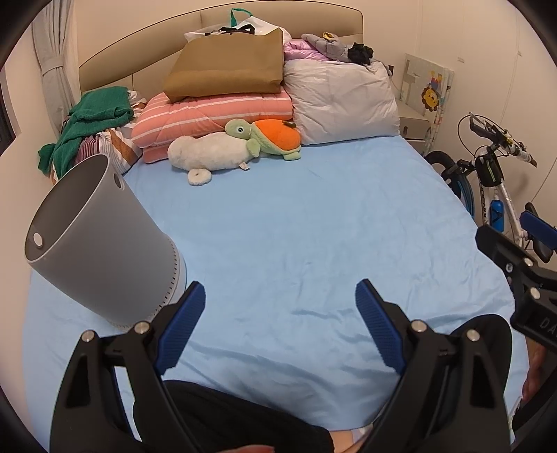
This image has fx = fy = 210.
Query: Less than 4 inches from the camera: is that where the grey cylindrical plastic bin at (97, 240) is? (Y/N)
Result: N
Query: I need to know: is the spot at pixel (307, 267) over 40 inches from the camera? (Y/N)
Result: N
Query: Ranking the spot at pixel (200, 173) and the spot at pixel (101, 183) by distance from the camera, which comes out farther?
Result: the spot at pixel (200, 173)
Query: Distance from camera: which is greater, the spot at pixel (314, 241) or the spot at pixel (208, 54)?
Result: the spot at pixel (208, 54)
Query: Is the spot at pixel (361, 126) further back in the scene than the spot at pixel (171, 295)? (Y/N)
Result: Y
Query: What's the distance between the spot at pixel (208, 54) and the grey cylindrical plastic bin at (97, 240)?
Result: 29.3 inches
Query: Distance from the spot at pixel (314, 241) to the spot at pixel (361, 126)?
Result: 20.0 inches
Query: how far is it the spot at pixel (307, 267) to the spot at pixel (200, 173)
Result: 16.6 inches
